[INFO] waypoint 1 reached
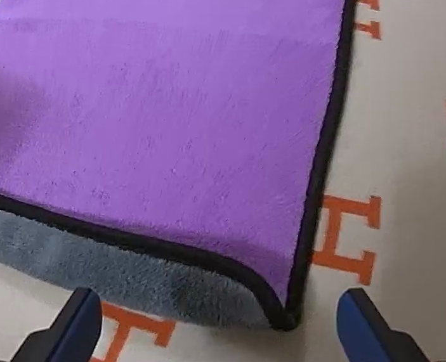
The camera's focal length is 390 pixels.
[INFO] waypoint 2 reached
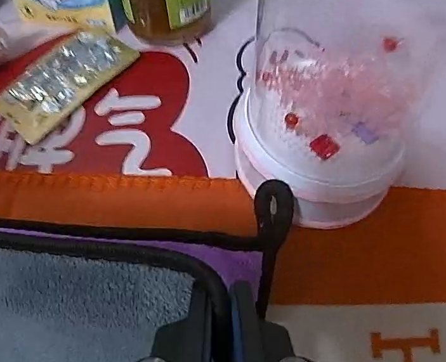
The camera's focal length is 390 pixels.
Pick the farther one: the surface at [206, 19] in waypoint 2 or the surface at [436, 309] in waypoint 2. surface at [206, 19] in waypoint 2
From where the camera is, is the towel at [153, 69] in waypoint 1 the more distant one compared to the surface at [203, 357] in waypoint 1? yes
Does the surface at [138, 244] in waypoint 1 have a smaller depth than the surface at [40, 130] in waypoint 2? yes
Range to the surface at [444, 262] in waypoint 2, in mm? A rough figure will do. 215
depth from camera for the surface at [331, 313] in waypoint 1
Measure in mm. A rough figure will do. 166
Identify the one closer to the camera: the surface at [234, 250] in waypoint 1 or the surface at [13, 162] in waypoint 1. surface at [234, 250] in waypoint 1
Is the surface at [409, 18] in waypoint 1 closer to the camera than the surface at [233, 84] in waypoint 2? yes
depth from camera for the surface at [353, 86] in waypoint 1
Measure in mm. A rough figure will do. 208
